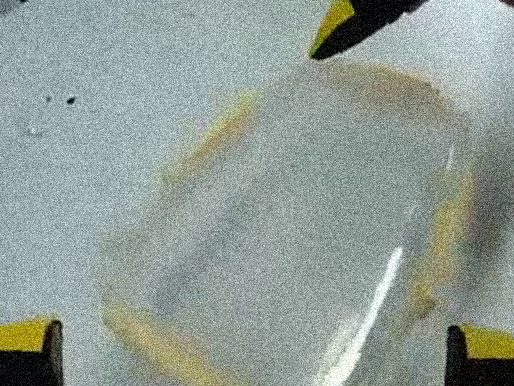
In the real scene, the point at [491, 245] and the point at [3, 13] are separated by 120.2 in, point to point.
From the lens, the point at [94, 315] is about 7.4 in away.
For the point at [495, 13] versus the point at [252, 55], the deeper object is the point at [495, 13].
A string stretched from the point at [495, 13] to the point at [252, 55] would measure 15.6 in.
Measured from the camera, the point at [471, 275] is 7.2 in away.
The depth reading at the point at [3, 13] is 79.4 in.
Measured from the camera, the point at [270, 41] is 14.8 in away.
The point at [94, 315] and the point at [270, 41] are 12.6 in apart.
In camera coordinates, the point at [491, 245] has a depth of 7.6 in.
